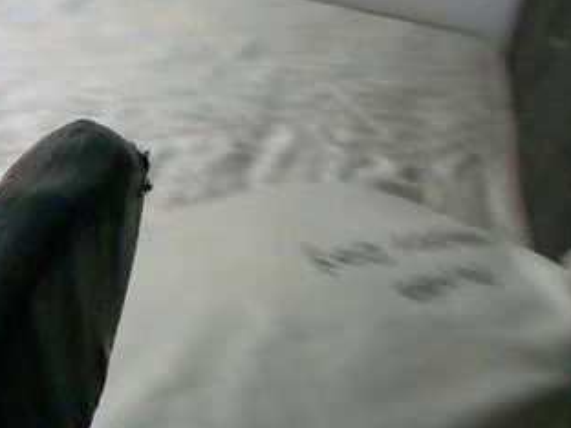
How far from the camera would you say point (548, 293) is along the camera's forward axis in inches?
20.12

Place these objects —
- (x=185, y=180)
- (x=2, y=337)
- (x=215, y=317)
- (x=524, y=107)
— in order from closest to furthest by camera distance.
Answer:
1. (x=2, y=337)
2. (x=215, y=317)
3. (x=185, y=180)
4. (x=524, y=107)

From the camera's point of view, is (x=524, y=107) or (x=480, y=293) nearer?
(x=480, y=293)

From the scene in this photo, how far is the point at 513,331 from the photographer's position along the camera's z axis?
474 mm

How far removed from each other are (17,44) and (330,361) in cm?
76.9

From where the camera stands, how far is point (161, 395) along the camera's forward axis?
1.216 ft

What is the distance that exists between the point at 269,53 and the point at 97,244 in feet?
3.457

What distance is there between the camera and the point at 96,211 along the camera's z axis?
0.081m

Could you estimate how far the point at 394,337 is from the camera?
0.433 metres

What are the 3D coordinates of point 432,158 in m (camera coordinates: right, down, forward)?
(0.185, -0.070, 0.922)

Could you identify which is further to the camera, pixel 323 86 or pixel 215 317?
pixel 323 86

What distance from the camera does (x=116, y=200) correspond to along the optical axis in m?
0.089

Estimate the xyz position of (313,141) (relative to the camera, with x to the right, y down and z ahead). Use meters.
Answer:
(0.036, -0.090, 0.917)

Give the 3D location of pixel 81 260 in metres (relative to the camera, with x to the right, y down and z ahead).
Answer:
(-0.021, 0.005, 0.078)

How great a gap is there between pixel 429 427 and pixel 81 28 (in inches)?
33.64

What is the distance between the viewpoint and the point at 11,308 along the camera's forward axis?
2.57 inches

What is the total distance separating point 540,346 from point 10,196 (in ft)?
1.475

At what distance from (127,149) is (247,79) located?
949 millimetres

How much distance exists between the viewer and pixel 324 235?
50.3 cm

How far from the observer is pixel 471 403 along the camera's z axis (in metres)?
0.430

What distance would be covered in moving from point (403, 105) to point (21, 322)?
0.992m

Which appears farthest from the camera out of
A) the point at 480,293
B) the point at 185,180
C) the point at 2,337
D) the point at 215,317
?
the point at 185,180

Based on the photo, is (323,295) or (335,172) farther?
(335,172)
